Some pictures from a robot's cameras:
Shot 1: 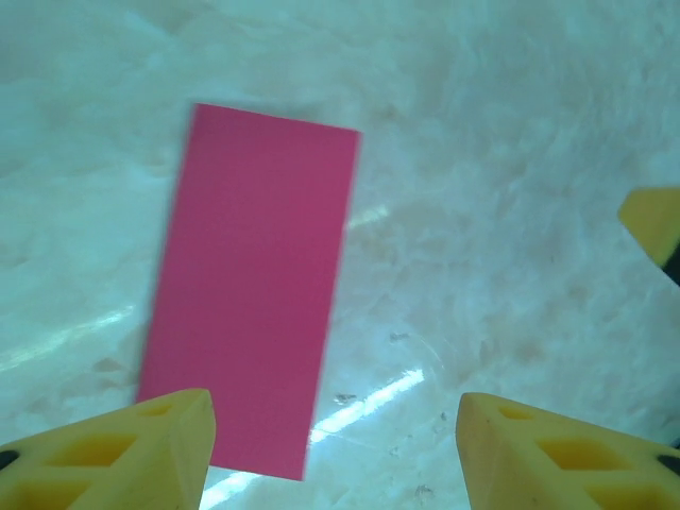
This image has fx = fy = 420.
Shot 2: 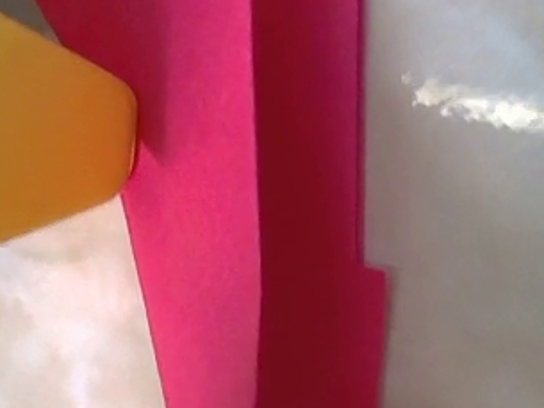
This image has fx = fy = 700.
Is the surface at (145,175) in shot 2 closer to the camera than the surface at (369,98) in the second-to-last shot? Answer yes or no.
Yes.
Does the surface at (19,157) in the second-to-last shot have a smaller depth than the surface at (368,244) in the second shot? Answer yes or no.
No.
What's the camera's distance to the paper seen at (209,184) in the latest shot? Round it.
Around 4 inches.
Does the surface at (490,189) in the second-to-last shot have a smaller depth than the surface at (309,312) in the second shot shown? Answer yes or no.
No.
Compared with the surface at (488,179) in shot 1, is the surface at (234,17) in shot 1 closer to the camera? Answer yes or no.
Yes.
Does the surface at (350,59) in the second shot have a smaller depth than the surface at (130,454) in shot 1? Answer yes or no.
No.
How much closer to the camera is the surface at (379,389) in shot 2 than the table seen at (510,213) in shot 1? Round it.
9 inches.
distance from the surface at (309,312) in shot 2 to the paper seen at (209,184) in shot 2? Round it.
Around 1 inch.
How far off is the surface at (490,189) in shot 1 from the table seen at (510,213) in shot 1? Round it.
Around 1 inch.
